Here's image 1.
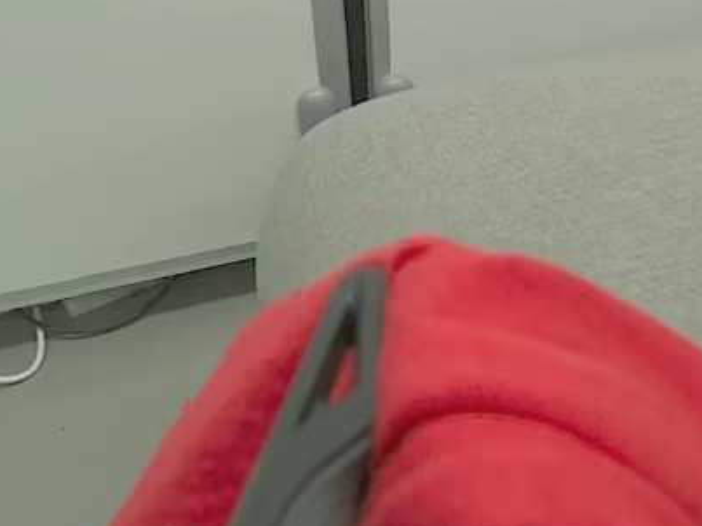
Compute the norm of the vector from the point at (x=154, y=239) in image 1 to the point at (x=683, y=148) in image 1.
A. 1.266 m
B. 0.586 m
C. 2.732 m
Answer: B.
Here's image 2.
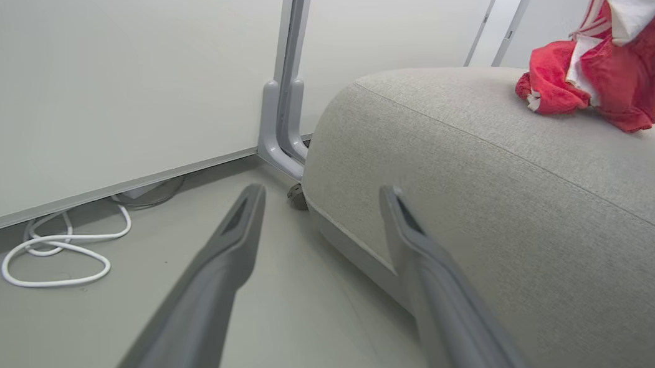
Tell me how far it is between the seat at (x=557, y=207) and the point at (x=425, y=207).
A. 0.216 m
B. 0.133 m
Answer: B.
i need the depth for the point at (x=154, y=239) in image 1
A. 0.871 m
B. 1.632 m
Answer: A.
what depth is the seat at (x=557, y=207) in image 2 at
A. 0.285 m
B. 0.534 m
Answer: A.
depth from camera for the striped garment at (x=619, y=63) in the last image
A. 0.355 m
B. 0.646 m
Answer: A.
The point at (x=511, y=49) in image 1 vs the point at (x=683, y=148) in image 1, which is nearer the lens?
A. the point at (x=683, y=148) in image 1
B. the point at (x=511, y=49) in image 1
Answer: A.
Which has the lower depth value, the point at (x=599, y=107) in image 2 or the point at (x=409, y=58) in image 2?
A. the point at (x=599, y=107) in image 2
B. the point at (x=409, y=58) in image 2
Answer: A.
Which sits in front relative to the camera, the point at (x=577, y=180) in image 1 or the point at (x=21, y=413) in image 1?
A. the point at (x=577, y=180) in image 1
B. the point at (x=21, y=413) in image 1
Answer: A.
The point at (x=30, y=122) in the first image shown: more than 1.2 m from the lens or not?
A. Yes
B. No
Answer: B.
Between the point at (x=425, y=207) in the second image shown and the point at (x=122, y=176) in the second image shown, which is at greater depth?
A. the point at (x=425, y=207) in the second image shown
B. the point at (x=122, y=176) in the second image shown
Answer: B.
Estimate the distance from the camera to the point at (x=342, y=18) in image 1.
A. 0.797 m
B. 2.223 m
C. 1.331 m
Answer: A.
